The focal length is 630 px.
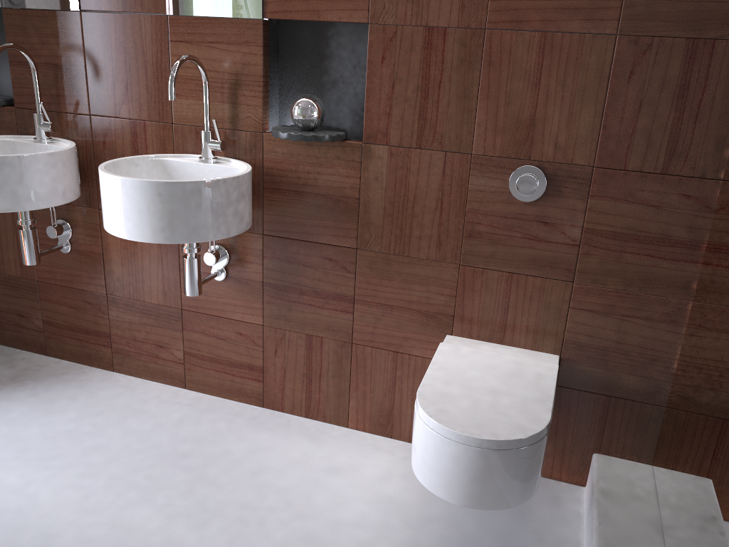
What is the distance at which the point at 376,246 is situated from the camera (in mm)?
1893

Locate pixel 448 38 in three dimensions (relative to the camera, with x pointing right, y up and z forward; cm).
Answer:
(22, 61, 165)

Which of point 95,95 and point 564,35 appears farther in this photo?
point 95,95

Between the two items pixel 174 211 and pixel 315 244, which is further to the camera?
pixel 315 244

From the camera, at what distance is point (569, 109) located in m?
1.60

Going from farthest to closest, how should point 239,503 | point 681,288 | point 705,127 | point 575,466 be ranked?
1. point 575,466
2. point 239,503
3. point 681,288
4. point 705,127

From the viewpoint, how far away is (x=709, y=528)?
1.19m

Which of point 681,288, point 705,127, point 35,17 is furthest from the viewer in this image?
point 35,17

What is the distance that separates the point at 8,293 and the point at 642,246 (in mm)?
2263

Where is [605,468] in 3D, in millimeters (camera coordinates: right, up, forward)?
(683, -552, 1789)

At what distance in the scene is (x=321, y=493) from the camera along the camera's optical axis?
5.95 feet

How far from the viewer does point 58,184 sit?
1.94 m

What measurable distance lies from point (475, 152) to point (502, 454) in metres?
0.80

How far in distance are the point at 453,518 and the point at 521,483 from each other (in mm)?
403

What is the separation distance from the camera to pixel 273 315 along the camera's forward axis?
6.85 feet

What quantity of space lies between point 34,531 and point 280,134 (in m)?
1.23

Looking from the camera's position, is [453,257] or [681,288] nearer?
[681,288]

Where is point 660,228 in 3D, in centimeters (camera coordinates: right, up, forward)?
(75, 12, 161)

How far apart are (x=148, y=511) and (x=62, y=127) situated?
4.22 ft

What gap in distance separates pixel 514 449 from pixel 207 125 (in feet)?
4.13

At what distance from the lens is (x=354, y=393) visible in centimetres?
208

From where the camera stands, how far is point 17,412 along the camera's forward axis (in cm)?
212

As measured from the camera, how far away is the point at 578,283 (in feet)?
5.65
